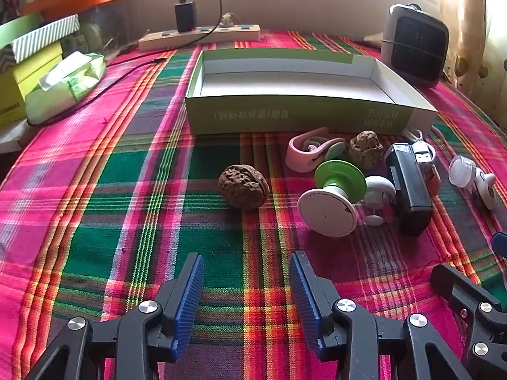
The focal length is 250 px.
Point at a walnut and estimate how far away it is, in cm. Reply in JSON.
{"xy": [244, 188], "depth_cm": 13.7}
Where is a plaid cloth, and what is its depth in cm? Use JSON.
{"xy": [103, 206], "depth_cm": 15.5}
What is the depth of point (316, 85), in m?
0.272
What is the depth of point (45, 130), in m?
0.234
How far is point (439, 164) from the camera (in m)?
0.183
